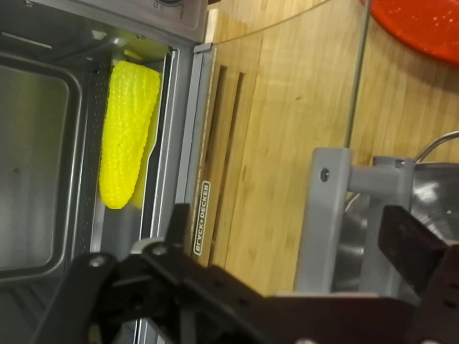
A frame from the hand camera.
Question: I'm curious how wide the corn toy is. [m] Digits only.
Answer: 0.047

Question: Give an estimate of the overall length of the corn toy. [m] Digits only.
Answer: 0.159

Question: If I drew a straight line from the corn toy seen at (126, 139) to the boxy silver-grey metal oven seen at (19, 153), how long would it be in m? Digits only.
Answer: 0.202

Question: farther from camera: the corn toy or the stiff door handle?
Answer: corn toy

